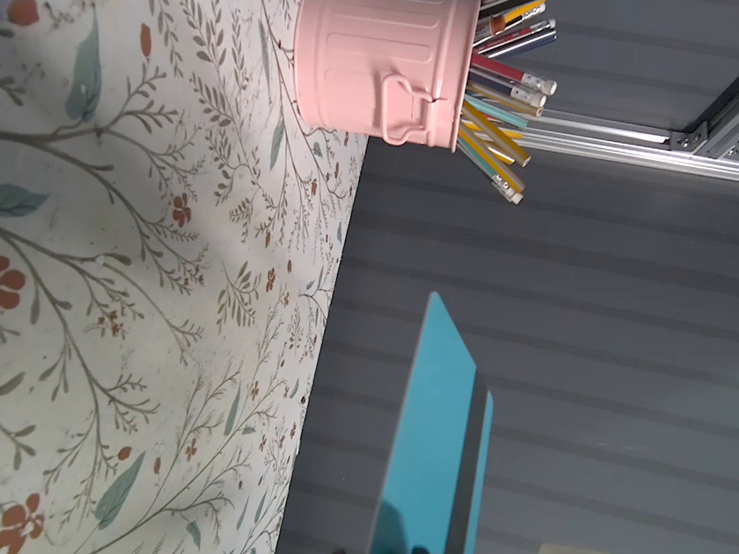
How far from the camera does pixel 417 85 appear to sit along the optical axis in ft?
0.99

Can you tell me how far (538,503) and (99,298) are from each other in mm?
524

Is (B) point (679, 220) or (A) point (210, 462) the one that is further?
(B) point (679, 220)

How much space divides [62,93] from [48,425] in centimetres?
9.9

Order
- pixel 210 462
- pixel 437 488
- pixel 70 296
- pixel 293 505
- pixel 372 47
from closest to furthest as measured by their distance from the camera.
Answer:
1. pixel 437 488
2. pixel 70 296
3. pixel 210 462
4. pixel 372 47
5. pixel 293 505

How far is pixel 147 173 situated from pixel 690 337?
0.63m

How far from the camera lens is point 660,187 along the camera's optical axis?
627 mm

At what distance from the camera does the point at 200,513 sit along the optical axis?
10.87 inches

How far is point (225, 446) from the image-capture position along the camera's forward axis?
0.981 ft

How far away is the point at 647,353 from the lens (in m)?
0.56

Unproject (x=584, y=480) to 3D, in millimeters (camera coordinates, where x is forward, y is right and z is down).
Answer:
(522, 258, 230)

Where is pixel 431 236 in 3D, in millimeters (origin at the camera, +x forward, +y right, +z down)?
(628, 86, -50)

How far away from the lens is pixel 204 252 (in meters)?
0.24

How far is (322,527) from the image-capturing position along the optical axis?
0.53 metres

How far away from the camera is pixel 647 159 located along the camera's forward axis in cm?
63.0

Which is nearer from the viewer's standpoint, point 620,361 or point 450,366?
point 450,366

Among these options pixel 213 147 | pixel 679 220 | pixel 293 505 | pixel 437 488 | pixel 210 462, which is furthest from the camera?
pixel 679 220

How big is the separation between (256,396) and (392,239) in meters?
0.34

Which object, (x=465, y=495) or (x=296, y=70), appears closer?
(x=465, y=495)

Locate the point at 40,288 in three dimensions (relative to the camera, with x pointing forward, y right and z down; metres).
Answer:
(0.141, -0.101, 0.004)

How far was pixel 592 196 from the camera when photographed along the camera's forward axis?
2.066 feet

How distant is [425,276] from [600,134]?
1.000 feet

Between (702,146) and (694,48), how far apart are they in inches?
5.48
